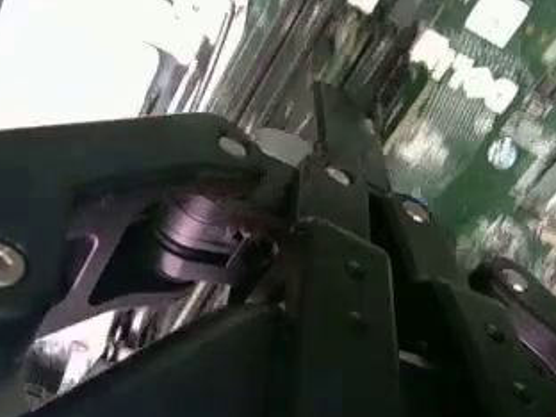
What's the spatial distance between the processor socket @ (81, 8) and point (384, 84) in centimetres? -> 8.2 cm.
Is it the case that point (533, 220) is closer to the camera than the processor socket @ (81, 8)? Answer yes or no. -> No.
From where this photo was taken, how far away is point (391, 47) in centimetres? -> 18.5 cm.
What's the depth to point (163, 284) in centimetres? -> 10.7 cm.
camera to point (212, 205) distance pls
Measure in centimetres. -> 11.2 cm.
